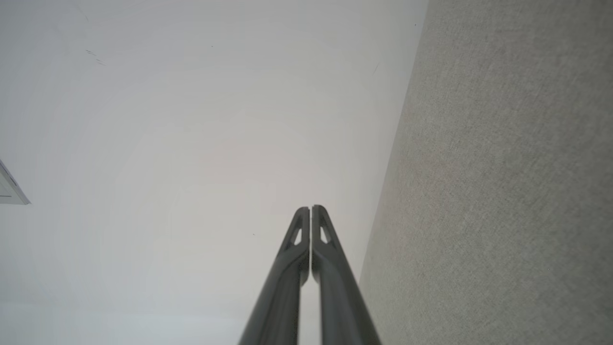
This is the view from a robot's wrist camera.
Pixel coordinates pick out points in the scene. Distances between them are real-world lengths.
The estimated distance from pixel (x=563, y=243) to pixel (x=430, y=281) is 0.146 m.
The 3D distance between pixel (x=453, y=122) and pixel (x=381, y=304) comes to 0.328 m.
For pixel (x=516, y=303) versus pixel (x=381, y=304), the deeper object is pixel (x=381, y=304).
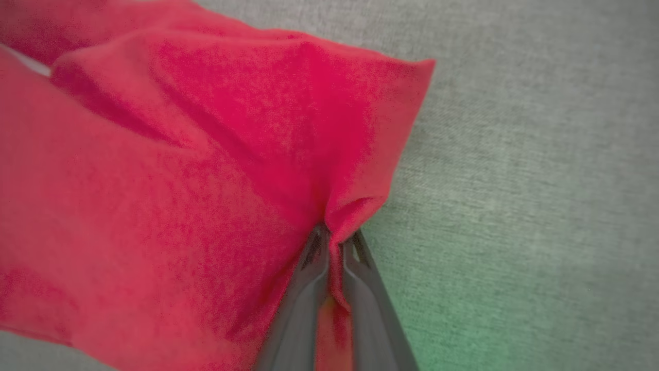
The estimated distance from pixel (x=475, y=237) to pixel (x=423, y=228) is 0.018 m.
The 3D distance between pixel (x=590, y=307) and pixel (x=489, y=67) comes to 0.092 m.
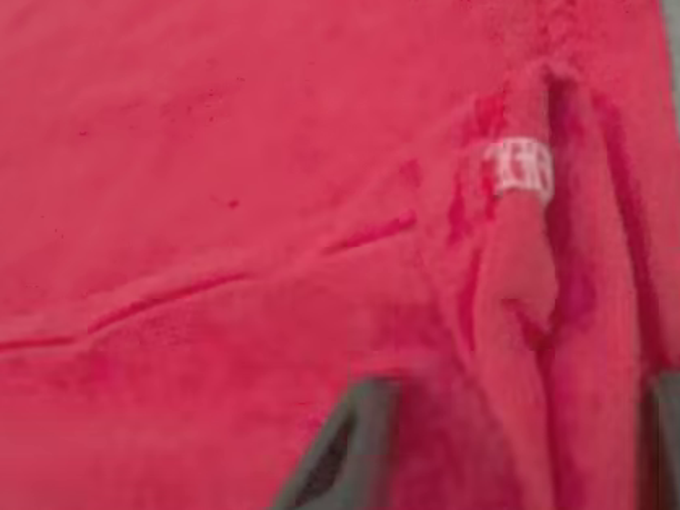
The estimated distance from pixel (x=52, y=213) to pixel (x=156, y=356) is 0.042 m.
The 3D distance between pixel (x=515, y=453) and pixel (x=47, y=505) comes to 0.074 m.
